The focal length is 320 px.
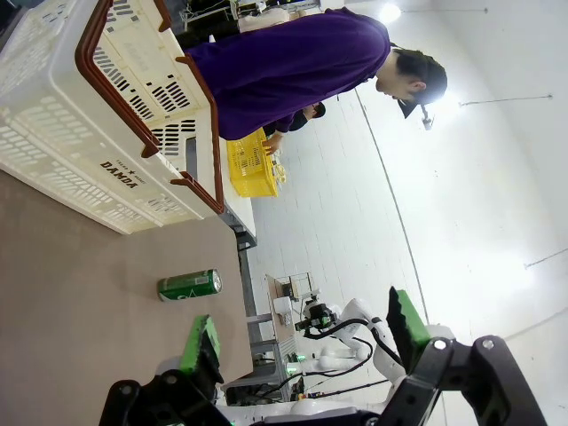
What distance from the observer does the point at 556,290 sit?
3.25m

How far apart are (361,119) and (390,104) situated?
1.724ft

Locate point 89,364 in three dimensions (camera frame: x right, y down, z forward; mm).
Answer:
(-287, 213, 372)

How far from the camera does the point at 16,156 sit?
0.27 metres

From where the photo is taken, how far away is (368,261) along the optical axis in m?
4.12

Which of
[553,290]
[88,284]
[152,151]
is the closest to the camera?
[152,151]

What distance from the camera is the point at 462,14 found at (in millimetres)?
4468

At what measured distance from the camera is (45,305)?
32.4cm

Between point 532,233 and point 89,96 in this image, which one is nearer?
point 89,96

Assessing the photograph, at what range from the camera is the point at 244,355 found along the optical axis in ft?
3.68

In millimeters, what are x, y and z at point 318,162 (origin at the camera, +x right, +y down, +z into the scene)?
(465, -803, 4622)

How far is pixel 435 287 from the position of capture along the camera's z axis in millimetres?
3812

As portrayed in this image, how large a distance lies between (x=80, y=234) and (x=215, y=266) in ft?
2.07

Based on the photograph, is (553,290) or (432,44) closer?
(553,290)

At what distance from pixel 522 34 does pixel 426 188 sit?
3222 mm

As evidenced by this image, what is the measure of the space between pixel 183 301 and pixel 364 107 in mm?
4577

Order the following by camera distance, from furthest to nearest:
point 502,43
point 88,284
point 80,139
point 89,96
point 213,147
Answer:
point 502,43 > point 213,147 > point 88,284 > point 80,139 > point 89,96

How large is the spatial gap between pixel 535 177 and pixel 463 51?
96.08 inches

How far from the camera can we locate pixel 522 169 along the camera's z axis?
3784 mm

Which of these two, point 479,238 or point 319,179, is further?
point 319,179

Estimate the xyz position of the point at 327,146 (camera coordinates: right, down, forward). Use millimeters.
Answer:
(603, -1051, 4651)

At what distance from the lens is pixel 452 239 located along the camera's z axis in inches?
153.07

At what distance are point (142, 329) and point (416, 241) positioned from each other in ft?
13.11
